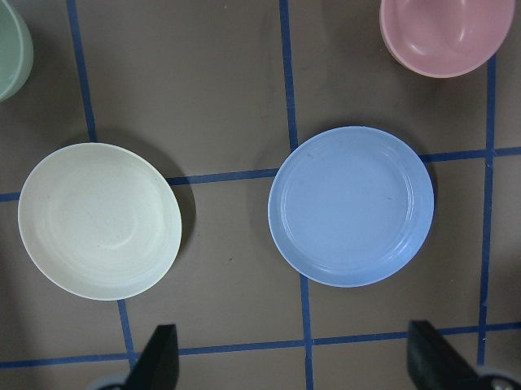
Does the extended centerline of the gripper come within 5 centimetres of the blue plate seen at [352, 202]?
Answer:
No.
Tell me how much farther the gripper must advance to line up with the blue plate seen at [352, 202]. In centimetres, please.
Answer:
32.2 centimetres.
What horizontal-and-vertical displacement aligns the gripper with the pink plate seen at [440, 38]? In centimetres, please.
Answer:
19.3 centimetres right, then 21.3 centimetres up.
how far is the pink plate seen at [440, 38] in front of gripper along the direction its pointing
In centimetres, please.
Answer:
29.2 centimetres.
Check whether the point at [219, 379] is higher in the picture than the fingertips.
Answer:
No.
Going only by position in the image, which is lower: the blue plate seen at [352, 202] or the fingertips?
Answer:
The fingertips.
